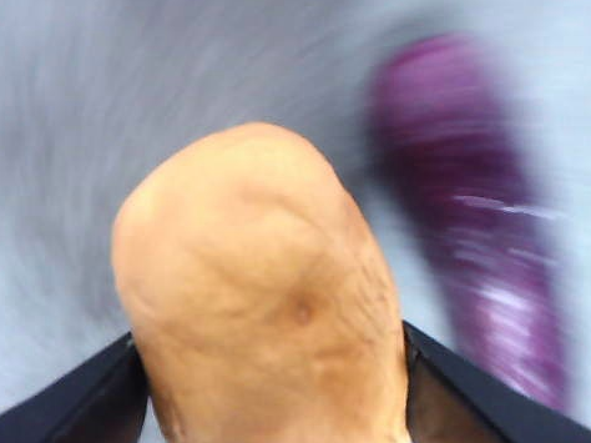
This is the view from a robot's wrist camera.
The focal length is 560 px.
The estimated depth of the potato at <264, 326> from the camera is 3.9 inches.
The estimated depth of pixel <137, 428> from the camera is 4.8 inches.
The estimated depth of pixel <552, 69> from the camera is 8.0 inches.
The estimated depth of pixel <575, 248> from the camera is 8.4 inches.
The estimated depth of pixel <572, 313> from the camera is 8.5 inches.
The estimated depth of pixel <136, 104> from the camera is 6.6 inches.
